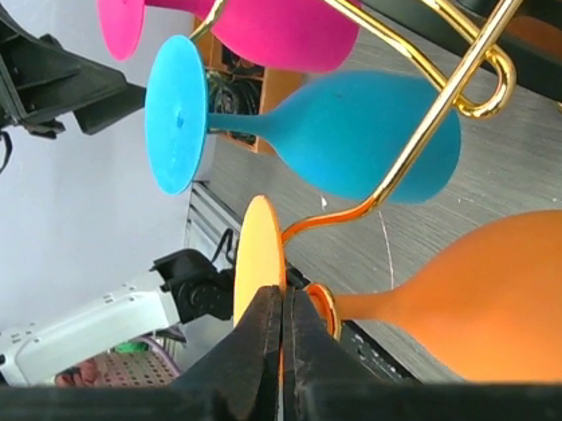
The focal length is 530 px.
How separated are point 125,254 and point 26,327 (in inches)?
14.69

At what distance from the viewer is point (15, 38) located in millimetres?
411

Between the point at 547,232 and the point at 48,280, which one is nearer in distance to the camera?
the point at 547,232

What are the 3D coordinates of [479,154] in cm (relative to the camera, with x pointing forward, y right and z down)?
(42.6, 16.1, -4.5)

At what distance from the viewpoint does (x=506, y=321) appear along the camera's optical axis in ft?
0.560

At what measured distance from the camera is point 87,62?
1.367ft

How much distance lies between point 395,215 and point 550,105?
0.586 feet

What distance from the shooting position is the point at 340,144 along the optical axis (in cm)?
28.2

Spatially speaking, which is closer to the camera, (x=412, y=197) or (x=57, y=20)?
(x=412, y=197)

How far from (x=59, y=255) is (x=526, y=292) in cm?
85.0

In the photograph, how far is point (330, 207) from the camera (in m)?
0.602

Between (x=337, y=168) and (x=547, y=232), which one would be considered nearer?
(x=547, y=232)

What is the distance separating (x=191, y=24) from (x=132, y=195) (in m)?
0.298

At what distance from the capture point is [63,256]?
89.4cm

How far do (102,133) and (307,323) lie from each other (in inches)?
31.73

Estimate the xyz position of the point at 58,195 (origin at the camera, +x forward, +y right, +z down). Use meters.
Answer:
(0.850, -0.356, -0.024)

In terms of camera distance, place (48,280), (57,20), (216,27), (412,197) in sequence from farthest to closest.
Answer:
1. (48,280)
2. (57,20)
3. (216,27)
4. (412,197)

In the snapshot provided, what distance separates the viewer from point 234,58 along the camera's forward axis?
25.70 inches

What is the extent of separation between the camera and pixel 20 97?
1.366 ft

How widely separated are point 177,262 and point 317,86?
1.304 feet

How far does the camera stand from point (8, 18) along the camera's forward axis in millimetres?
411

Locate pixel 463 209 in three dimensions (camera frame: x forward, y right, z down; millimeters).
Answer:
(440, 154, 0)

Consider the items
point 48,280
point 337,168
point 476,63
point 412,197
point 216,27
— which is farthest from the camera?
point 48,280
